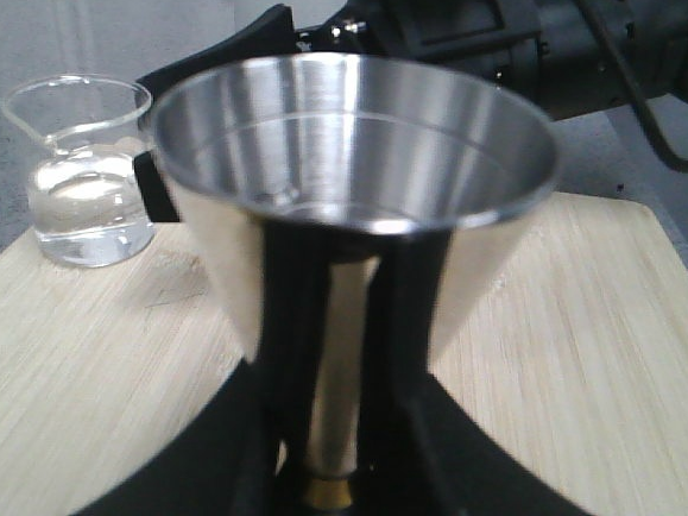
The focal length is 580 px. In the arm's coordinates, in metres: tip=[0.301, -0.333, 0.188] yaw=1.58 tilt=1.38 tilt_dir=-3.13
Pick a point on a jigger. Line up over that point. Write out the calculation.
Jigger: pixel (353, 192)
Spot straight below the gripper: (330, 373)
Error right in the image ≈ 0.002 m
Error up in the image ≈ -0.004 m
Image right, in the arm's axes = (cos(yaw), sin(yaw)) = (cos(1.58), sin(1.58)) = (-0.009, 1.000)
Image up, in the arm's axes = (-sin(yaw), cos(yaw)) = (-1.000, -0.009)
Move = error right * image right + error up * image up = 0.002 * (-0.009, 1.000) + (-0.004) * (-1.000, -0.009) = (0.004, 0.002) m
Goal = tip + move = (0.301, -0.333) + (0.004, 0.002) = (0.305, -0.331) m
Length of the move = sqrt(0.004^2 + 0.002^2) = 0.004 m
Already lined up (within 0.02 m)? 0.004 < 0.02, so yes
